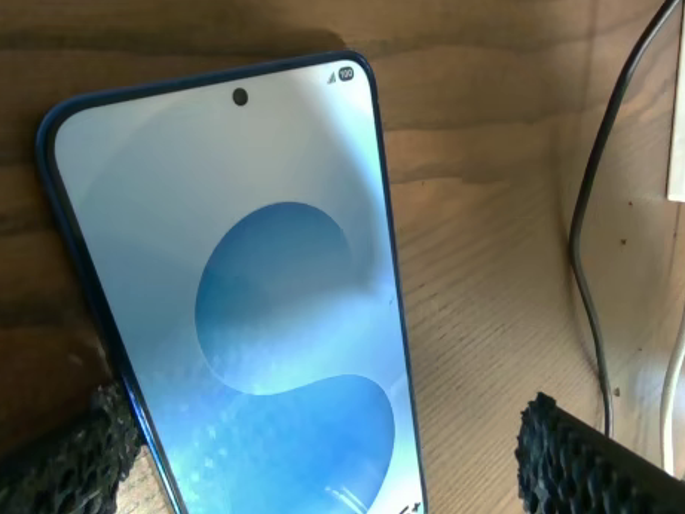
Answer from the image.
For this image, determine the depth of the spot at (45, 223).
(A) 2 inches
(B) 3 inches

(B)

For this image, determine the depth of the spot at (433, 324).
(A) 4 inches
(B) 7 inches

(B)

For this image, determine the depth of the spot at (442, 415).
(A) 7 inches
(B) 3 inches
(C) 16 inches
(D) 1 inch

(A)

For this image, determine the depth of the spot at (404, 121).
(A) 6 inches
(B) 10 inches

(A)

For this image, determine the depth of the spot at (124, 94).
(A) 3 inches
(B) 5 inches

(A)

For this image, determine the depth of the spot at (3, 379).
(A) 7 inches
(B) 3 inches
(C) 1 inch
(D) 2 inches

(B)

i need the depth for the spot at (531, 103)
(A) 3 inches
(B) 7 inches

(B)

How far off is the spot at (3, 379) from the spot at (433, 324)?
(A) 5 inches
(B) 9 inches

(A)

